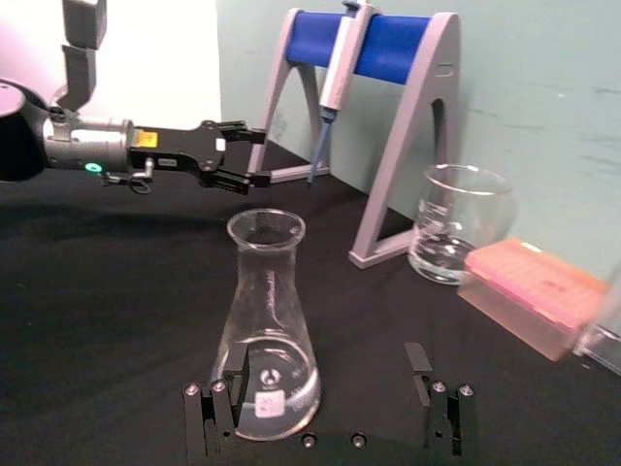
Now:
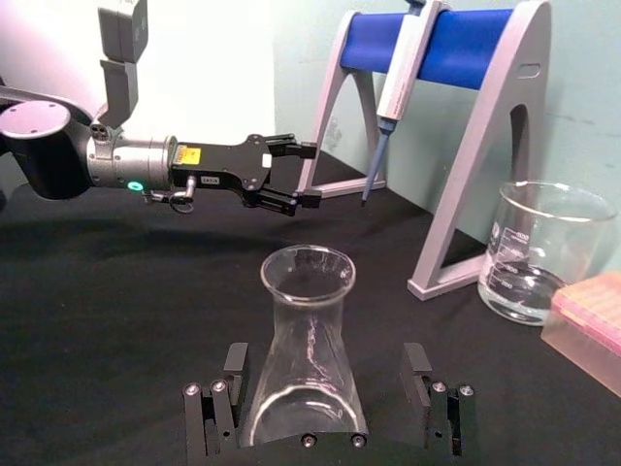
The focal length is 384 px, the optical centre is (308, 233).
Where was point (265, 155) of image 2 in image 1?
[218, 140]
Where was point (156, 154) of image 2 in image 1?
[114, 137]
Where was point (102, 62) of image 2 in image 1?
[64, 47]
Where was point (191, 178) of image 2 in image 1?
[149, 160]
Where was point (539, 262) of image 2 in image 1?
[456, 234]
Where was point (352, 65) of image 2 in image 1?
[296, 59]
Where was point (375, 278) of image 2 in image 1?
[320, 251]
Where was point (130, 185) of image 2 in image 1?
[88, 167]
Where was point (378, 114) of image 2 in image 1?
[321, 104]
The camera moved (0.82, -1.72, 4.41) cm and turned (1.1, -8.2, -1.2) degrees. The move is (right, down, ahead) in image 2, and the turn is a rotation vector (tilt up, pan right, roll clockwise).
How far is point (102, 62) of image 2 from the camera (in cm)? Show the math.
Same point in image 1: (64, 47)
Lens distortion: small
Without the rotation = (64, 47) rotated by (-1.1, 8.2, 1.2) degrees = (140, 65)
Parallax in x = 140 - 102 = 38 px
Pixels from centre = 140 - 308 = -168 px
Depth = (focal length × move right - pixels from centre × move ahead) / parallax = (384 × 0.82 - (-168) × 4.41) / 38 = (314.88 - (-740.88)) / 38 = 1055.76 / 38 = 27.8 cm
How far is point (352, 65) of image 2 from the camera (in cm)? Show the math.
Same point in image 1: (296, 59)
Lens distortion: small
Without the rotation = (296, 59) rotated by (-1.1, 8.2, 1.2) degrees = (355, 67)
Parallax in x = 355 - 352 = 3 px, too small to triangulate
Estimated depth ≈ 51.8 cm
